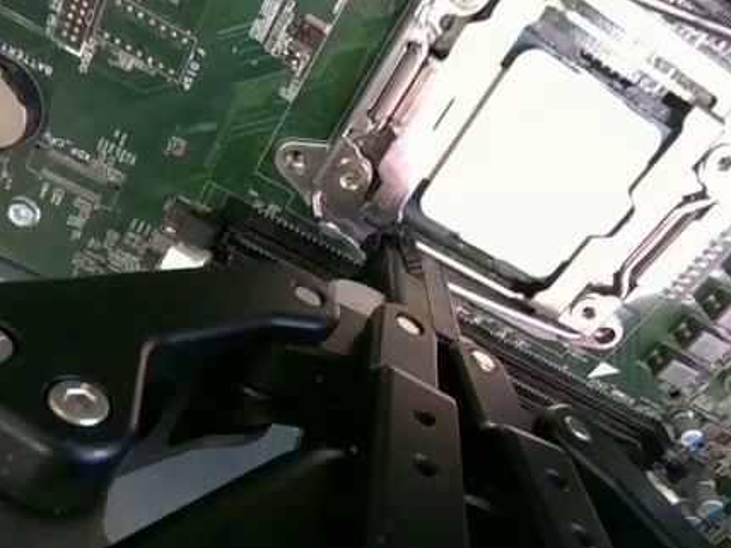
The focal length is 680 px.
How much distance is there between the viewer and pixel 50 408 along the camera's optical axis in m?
0.07

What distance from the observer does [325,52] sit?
15.0cm

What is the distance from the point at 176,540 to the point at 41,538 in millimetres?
15

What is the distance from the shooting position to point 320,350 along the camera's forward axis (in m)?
0.11

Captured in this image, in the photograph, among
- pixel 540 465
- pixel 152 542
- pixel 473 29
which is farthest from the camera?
pixel 473 29

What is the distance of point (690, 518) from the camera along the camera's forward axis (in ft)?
0.69

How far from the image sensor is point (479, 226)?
0.527ft

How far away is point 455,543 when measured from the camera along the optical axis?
7.3cm

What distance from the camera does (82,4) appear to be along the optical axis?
0.15 m

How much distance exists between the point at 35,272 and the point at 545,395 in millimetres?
144

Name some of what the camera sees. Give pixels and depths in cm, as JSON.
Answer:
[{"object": "socket", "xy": [730, 174], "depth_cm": 15.5}]

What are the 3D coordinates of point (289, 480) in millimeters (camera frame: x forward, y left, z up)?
(82, 9, -26)

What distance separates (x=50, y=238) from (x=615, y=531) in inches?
5.80

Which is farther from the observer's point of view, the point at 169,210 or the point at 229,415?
the point at 169,210

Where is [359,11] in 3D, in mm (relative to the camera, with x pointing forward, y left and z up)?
(146, 1, 55)

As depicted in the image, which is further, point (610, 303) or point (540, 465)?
point (610, 303)

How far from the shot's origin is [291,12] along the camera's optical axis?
146 millimetres

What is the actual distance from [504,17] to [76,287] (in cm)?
9.9
